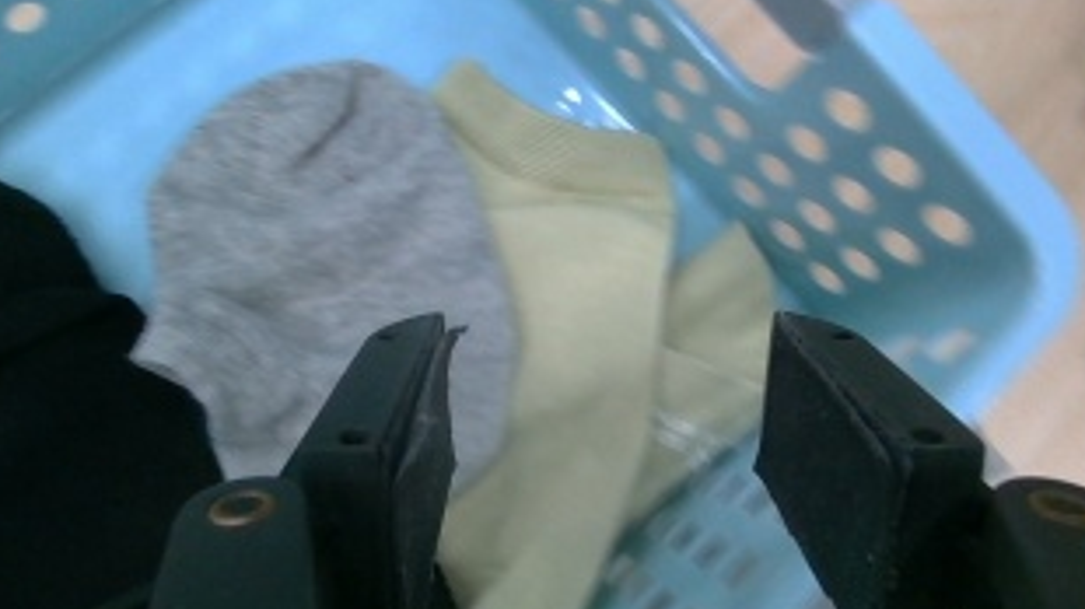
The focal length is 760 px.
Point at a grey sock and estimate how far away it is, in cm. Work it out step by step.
Location: (316, 215)
Endpoints: (156, 262), (502, 278)
Apparent span = sqrt((502 - 156)^2 + (278 - 262)^2) = 346 px
Real span ≈ 8.3 cm
Depth = focal length * real span / apparent span = 760 * 8.3 / 346 = 18.2 cm
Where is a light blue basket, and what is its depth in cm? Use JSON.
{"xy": [26, 36], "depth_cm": 18.5}
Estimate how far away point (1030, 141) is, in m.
0.231
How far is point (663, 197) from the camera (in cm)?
20.4
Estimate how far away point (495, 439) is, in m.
0.183
